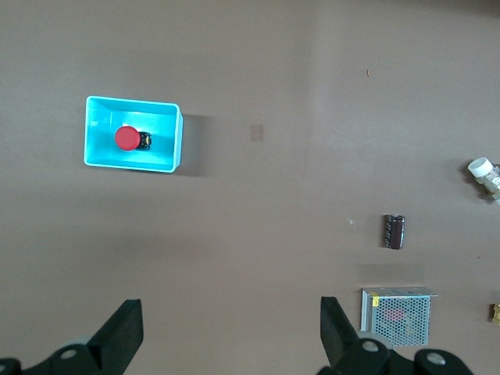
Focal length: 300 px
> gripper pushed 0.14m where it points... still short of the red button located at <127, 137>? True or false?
True
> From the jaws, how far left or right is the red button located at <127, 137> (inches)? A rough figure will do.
7in left
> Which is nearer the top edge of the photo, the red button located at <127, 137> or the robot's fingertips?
The red button located at <127, 137>
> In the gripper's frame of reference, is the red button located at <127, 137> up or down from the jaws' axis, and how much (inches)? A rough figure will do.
5in up
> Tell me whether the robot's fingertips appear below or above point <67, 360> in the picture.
Above
